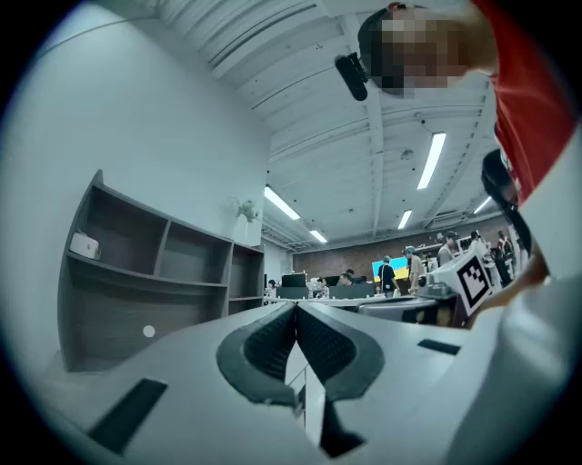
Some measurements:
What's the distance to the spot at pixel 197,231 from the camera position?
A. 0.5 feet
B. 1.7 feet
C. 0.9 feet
B. 1.7 feet
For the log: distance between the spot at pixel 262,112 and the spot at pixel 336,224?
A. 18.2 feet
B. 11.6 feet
B. 11.6 feet
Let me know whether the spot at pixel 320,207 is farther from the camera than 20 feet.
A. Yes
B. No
B. No
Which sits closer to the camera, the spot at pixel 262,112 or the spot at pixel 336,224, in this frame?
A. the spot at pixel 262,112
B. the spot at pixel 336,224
A. the spot at pixel 262,112
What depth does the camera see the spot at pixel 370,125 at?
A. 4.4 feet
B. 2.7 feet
A. 4.4 feet
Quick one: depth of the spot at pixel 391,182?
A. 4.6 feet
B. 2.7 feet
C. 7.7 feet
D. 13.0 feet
C. 7.7 feet
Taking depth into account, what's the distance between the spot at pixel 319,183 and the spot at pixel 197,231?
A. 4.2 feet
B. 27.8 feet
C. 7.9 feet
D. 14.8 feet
C. 7.9 feet
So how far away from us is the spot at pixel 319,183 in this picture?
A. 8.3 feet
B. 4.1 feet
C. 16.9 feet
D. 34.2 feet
A. 8.3 feet
